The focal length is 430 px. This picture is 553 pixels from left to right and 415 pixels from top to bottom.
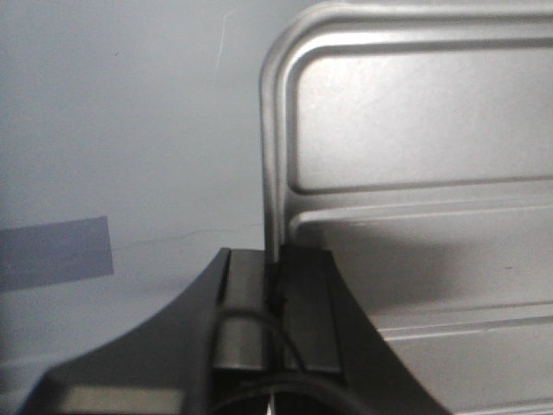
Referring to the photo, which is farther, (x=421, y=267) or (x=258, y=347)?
(x=421, y=267)

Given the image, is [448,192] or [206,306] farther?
[448,192]

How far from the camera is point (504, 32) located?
108 mm

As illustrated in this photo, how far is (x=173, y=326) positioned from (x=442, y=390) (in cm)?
11.5

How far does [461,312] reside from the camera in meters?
0.14

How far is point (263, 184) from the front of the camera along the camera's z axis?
11.5 cm

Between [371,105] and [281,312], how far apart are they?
0.06 metres

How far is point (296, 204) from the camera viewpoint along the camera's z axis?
11.7 centimetres

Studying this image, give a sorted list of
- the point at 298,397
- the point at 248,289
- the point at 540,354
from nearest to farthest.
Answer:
the point at 298,397 → the point at 248,289 → the point at 540,354

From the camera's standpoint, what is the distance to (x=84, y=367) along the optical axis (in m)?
0.06

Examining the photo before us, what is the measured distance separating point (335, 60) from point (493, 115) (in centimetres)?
4.7

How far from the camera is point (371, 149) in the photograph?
117 millimetres

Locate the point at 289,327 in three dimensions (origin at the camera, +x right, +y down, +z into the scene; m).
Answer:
(0.005, 0.027, 0.083)

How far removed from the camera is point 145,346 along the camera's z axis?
0.07 meters

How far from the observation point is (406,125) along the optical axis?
4.57 inches

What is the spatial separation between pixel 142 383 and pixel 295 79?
7.8 cm

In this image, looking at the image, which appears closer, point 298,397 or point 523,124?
point 298,397

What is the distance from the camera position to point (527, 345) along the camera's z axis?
14.4 cm

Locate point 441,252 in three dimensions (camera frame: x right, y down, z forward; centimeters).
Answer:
(5.3, 2.0, 12.9)

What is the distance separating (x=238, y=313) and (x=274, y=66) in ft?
0.19

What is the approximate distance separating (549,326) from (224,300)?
0.12 metres

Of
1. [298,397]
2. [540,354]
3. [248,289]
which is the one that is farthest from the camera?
[540,354]

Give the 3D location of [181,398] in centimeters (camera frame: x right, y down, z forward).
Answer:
(-1.0, 2.6, 5.4)
